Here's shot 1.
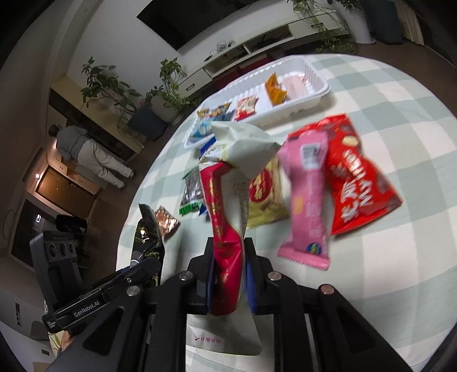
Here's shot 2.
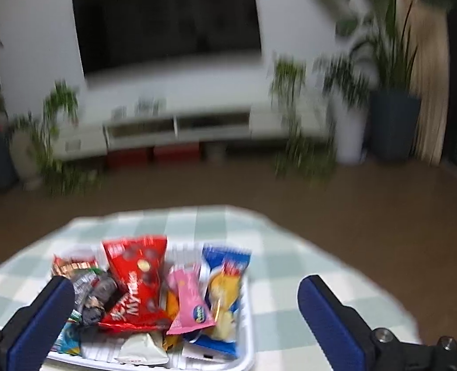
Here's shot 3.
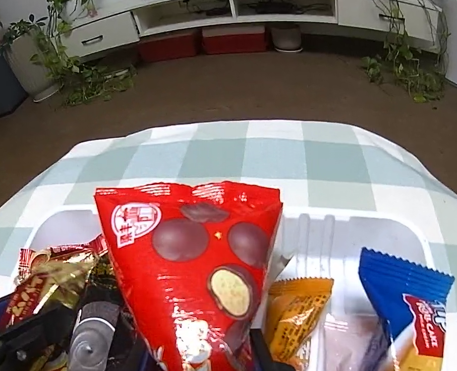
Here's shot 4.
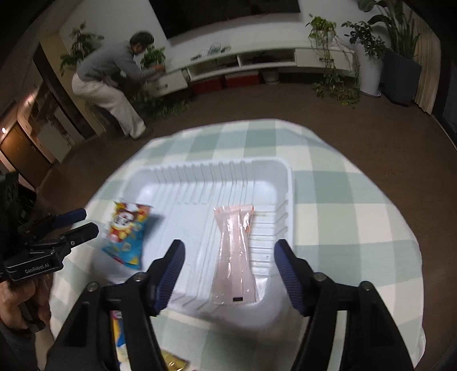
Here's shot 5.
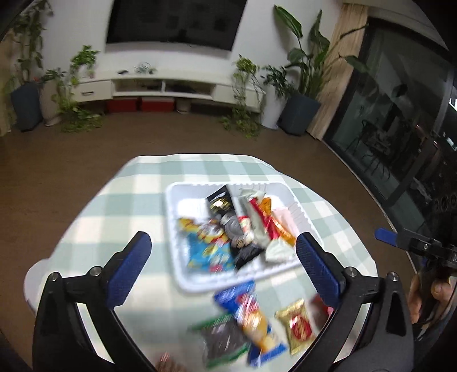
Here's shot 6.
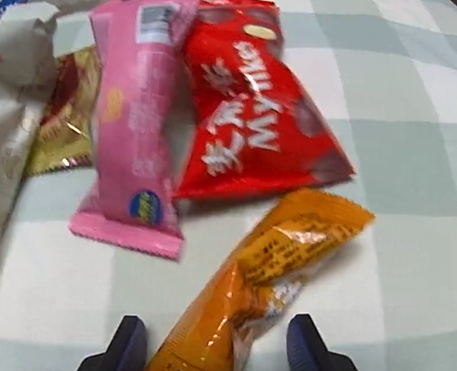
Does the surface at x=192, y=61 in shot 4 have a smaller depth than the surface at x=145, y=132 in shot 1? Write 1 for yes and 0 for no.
1

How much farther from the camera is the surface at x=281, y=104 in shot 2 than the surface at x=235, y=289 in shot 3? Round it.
157 centimetres

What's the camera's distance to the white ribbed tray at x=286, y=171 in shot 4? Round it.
20 centimetres

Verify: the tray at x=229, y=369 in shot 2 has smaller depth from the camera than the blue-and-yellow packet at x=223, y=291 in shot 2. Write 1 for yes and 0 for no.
1

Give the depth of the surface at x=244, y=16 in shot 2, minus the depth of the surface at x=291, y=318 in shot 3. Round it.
147 centimetres

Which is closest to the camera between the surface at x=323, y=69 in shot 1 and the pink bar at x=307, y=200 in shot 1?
the pink bar at x=307, y=200 in shot 1

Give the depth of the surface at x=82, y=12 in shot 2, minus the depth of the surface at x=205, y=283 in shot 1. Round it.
140 centimetres

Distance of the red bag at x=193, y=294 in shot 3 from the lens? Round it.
8 centimetres

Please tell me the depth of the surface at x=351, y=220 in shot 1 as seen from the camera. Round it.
11 centimetres

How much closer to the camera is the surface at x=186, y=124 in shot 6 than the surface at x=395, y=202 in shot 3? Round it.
5 centimetres

